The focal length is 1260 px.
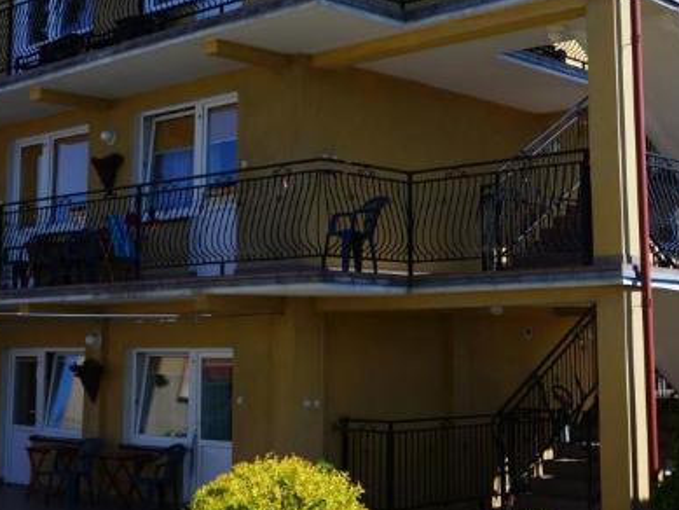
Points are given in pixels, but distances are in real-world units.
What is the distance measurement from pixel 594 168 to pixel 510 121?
17.5ft

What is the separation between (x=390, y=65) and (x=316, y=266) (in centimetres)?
345

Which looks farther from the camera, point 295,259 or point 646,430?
point 295,259

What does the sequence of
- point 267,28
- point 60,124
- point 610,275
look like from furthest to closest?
point 60,124
point 267,28
point 610,275

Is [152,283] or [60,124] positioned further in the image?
[60,124]

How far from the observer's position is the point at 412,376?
52.4ft

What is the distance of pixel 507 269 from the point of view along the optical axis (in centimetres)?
1325

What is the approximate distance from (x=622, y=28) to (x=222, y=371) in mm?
6818

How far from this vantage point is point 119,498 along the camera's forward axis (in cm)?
1663

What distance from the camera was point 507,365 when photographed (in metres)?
17.2

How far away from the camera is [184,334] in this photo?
16.5m

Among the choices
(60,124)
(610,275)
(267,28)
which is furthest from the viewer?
(60,124)

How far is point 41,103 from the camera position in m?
18.2

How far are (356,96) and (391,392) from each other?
3665 mm

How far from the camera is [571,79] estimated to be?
16.4 meters

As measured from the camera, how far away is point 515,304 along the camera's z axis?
1384 centimetres

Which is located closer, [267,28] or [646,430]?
[646,430]

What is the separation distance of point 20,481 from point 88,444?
279 centimetres

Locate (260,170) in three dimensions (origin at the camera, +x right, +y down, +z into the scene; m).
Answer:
(-0.94, -1.02, 15.12)

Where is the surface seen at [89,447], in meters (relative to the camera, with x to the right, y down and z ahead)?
(-3.31, 2.54, 17.08)

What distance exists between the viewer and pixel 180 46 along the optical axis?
15016mm

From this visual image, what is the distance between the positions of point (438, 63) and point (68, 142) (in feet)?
21.3

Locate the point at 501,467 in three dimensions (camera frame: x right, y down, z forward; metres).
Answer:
(2.07, 2.67, 16.25)
